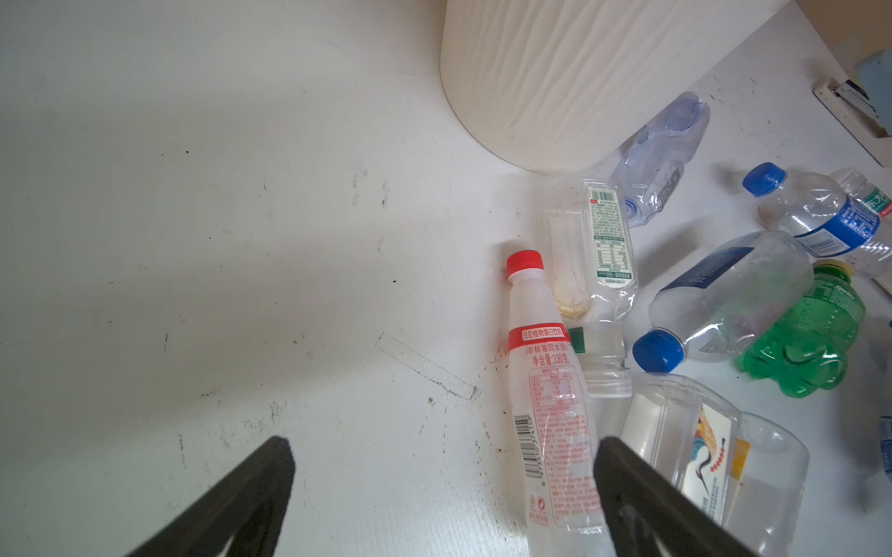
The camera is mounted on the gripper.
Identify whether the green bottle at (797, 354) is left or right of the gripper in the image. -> Right
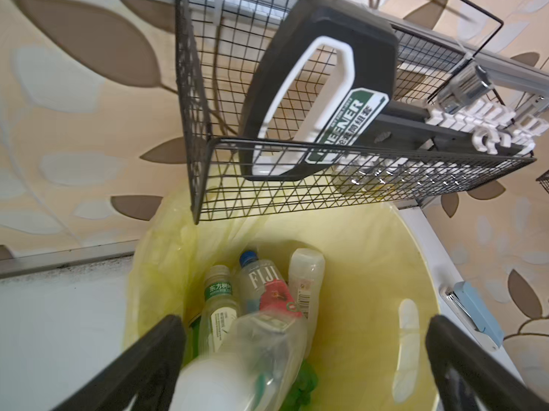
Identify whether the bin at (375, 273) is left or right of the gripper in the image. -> Right
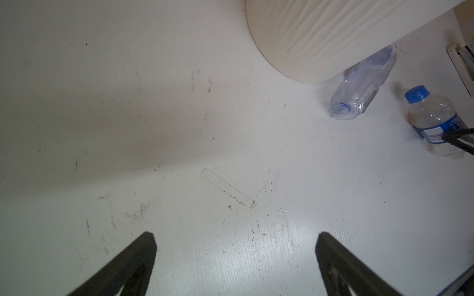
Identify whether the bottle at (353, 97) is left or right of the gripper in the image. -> Right
